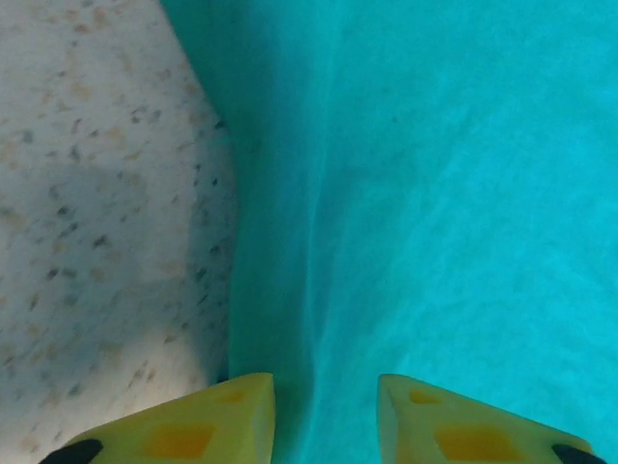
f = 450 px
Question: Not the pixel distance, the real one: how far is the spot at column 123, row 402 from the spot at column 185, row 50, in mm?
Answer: My estimate is 84 mm.

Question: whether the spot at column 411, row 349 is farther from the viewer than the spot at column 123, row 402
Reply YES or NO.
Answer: YES

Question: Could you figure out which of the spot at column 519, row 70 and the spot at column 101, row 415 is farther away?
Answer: That's the spot at column 519, row 70.

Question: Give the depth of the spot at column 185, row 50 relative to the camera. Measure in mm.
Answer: I'd say 106 mm.

